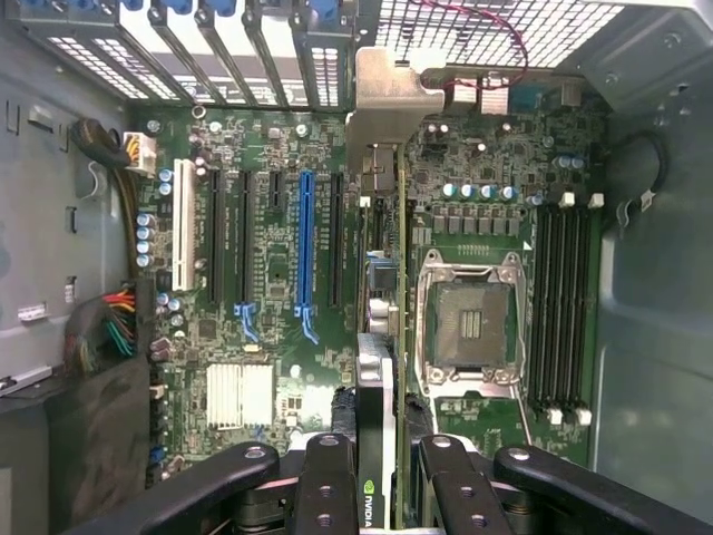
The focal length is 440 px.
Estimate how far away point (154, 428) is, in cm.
29.8
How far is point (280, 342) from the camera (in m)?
0.30
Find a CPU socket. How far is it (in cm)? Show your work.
Location: (469, 348)
Opposite edges: (468, 391), (471, 264)
Span in pixels = √((471 − 468)² + (391 − 264)²) = 127 px
Real span ≈ 8.7 cm
Depth = focal length × real span ÷ span in pixels = 440 × 8.7 ÷ 127 = 30.1 cm
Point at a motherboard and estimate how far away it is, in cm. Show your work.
Location: (271, 251)
Opposite edges: (158, 292), (596, 281)
Span in pixels = √((596 − 158)² + (292 − 281)²) = 438 px
Real span ≈ 30.5 cm
Depth = focal length × real span ÷ span in pixels = 440 × 30.5 ÷ 438 = 30.6 cm
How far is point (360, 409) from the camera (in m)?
0.13
